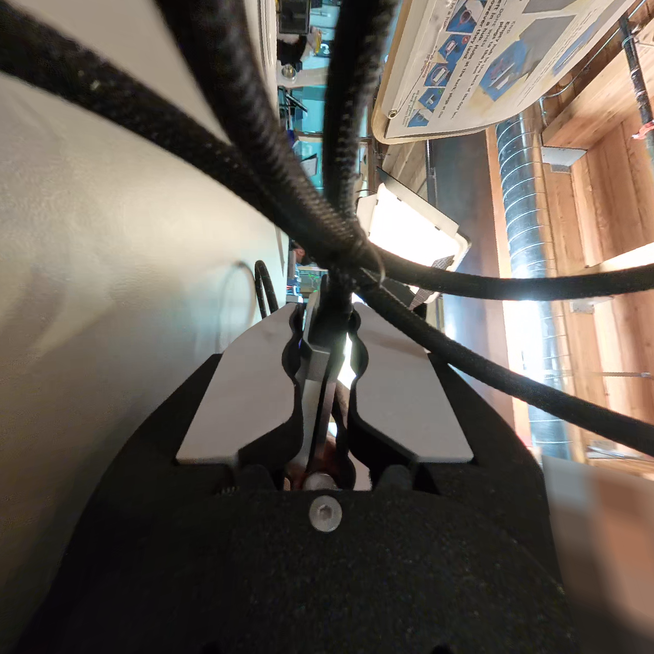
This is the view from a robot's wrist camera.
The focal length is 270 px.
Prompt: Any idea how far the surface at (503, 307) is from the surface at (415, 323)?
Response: 269.7 centimetres

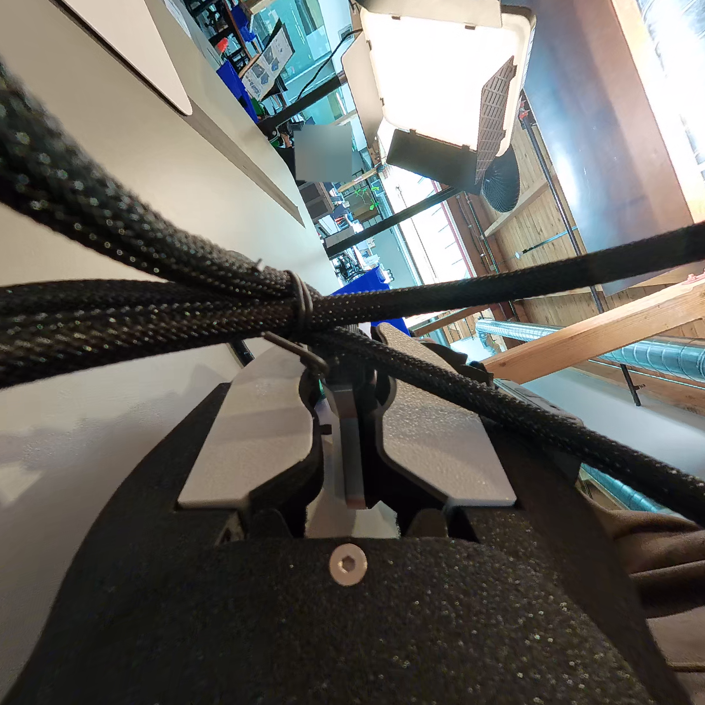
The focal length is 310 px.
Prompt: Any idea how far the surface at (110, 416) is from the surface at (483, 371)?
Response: 23.3 centimetres

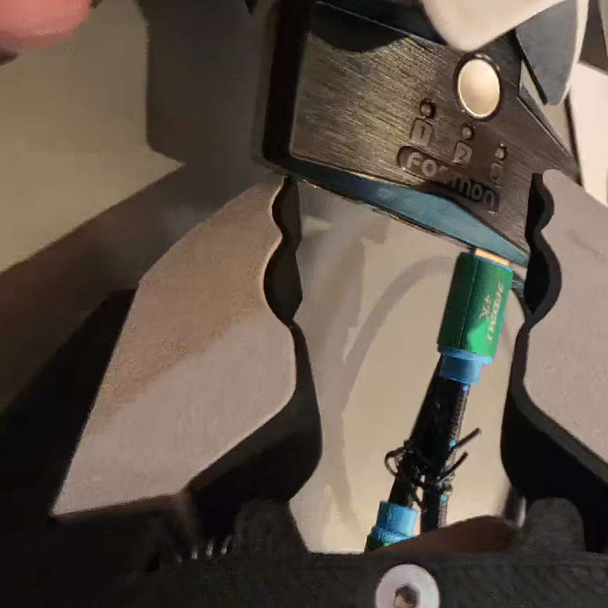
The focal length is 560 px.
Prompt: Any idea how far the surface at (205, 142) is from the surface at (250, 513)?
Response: 10.4 centimetres

